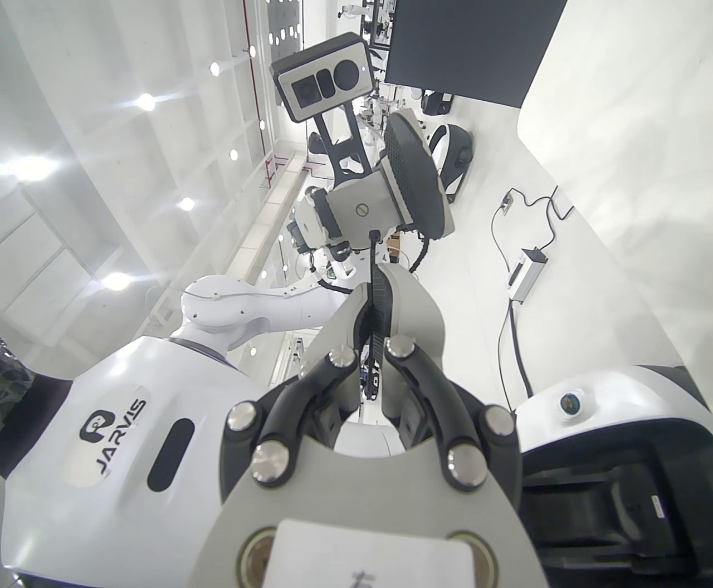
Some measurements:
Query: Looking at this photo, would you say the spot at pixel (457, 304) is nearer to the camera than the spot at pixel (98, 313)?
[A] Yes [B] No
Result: [A] Yes
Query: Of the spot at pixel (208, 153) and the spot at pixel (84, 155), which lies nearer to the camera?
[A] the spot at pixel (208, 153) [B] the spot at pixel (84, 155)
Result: [B] the spot at pixel (84, 155)
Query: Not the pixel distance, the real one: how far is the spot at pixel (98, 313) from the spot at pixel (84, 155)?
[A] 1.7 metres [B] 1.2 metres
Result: [A] 1.7 metres
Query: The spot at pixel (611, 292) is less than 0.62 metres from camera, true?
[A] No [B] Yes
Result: [A] No
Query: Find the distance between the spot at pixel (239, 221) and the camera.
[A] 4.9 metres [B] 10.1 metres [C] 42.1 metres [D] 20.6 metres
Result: [A] 4.9 metres
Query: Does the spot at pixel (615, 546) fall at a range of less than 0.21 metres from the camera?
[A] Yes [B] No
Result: [B] No
